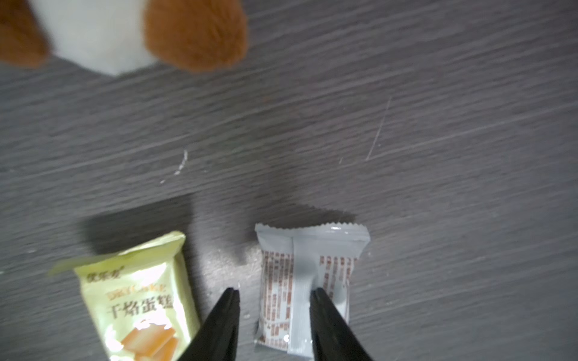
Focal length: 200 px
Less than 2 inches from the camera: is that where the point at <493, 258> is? No
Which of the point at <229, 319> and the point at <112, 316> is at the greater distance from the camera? The point at <112, 316>
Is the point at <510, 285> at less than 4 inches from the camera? No
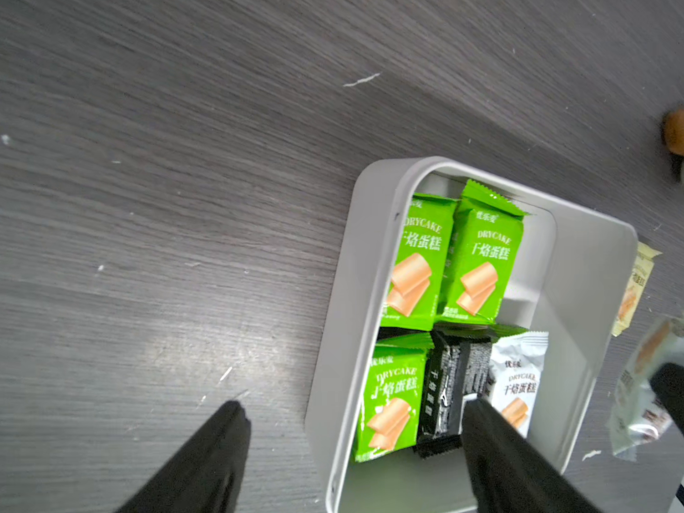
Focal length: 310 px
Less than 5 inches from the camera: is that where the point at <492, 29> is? No
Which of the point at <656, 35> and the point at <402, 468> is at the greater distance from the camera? The point at <656, 35>
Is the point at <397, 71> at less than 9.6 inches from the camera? Yes
